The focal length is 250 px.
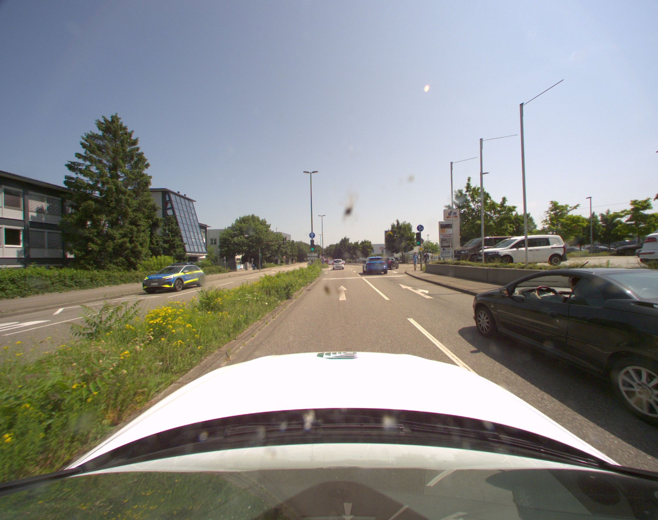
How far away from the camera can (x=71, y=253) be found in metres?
23.9

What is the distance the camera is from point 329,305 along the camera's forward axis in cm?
814

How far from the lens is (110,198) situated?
24.3 metres

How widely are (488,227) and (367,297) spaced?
71.2 feet

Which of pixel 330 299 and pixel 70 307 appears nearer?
pixel 330 299

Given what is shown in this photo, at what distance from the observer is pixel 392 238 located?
48.3 m

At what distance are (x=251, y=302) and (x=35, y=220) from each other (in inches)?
1283

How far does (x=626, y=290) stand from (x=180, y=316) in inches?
230

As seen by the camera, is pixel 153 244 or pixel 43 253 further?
pixel 153 244

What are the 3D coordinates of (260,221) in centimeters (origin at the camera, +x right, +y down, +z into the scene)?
(-2181, -1083, 7369)

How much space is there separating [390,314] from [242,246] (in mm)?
71342

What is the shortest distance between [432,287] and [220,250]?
260 feet

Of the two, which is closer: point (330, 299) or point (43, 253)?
point (330, 299)

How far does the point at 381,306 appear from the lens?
761 cm

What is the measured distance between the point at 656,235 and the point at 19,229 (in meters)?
41.5

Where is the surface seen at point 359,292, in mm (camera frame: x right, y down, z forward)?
(1154, 1489, 11105)

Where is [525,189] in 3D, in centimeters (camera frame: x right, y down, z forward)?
(815, -291, 1047)

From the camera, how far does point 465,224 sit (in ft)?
94.5

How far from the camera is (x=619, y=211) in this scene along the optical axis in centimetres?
2966

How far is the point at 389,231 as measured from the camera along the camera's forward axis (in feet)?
188

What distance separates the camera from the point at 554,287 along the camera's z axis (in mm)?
3666

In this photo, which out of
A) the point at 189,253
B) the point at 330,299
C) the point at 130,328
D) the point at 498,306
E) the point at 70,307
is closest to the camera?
the point at 130,328

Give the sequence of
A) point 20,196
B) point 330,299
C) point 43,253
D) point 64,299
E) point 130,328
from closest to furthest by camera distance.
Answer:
point 130,328
point 330,299
point 64,299
point 20,196
point 43,253
